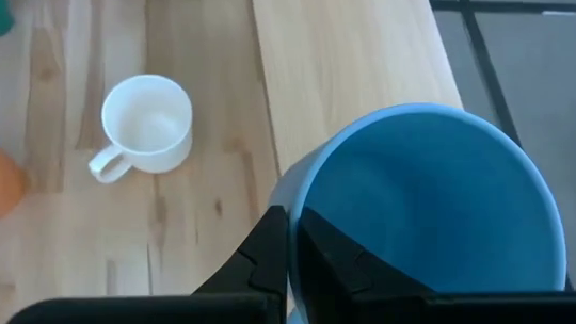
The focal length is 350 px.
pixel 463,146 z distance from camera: 5.1 inches
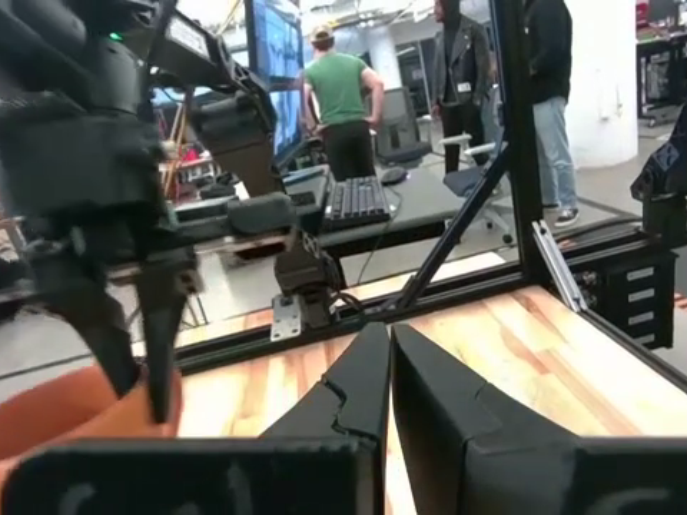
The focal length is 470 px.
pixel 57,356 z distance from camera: 129.2 inches
